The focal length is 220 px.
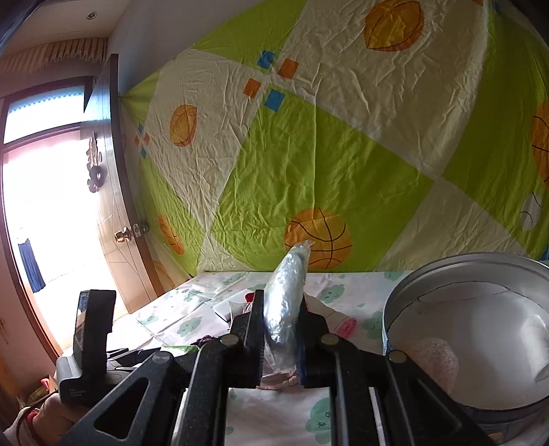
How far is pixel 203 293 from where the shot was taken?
0.546 m

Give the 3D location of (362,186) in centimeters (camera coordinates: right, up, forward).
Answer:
(15.2, 6.5, 36.2)

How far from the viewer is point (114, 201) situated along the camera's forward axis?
2.710ft

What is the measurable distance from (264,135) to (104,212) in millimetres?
1049

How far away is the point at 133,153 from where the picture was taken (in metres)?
0.752

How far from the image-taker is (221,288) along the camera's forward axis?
56.4 centimetres

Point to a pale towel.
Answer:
(433,359)

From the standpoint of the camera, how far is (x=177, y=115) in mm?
552

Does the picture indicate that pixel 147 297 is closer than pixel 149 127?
No

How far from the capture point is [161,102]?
1.901ft

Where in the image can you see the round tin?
[473,279]

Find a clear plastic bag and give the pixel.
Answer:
(285,305)

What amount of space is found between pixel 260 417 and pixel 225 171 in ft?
1.596

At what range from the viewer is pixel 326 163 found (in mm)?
383

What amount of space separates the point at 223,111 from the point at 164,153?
0.285 meters

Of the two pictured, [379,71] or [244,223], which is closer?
[379,71]

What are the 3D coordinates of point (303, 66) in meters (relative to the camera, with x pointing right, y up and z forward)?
(0.054, 0.297, 0.343)

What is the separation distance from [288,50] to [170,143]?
0.441m

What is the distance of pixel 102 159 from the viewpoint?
841 millimetres
